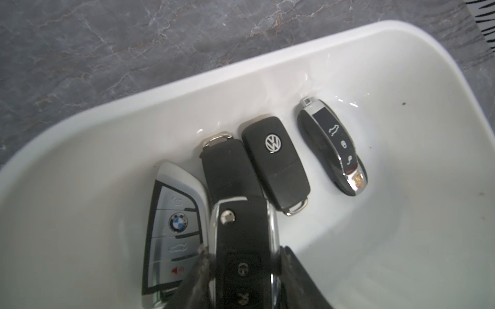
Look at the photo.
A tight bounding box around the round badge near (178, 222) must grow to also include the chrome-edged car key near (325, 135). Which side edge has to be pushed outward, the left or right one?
Right.
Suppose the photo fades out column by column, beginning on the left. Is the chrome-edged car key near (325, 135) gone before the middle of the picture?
No.
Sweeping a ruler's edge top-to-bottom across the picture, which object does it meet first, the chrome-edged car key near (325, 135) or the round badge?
The chrome-edged car key.
